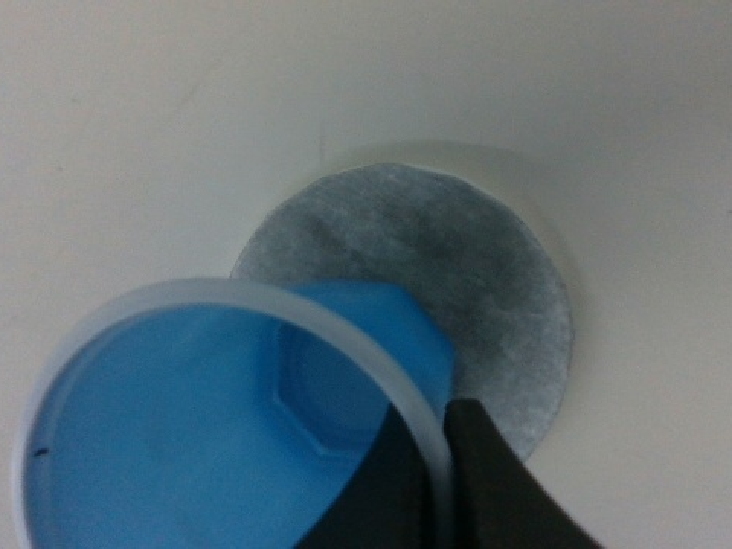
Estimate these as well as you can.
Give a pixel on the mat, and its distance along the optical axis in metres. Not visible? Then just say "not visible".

(439, 261), 0.171 m

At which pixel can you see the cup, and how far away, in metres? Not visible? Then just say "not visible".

(182, 435), 0.164 m

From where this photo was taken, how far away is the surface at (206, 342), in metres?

0.174

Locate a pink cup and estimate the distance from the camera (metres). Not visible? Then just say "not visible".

not visible

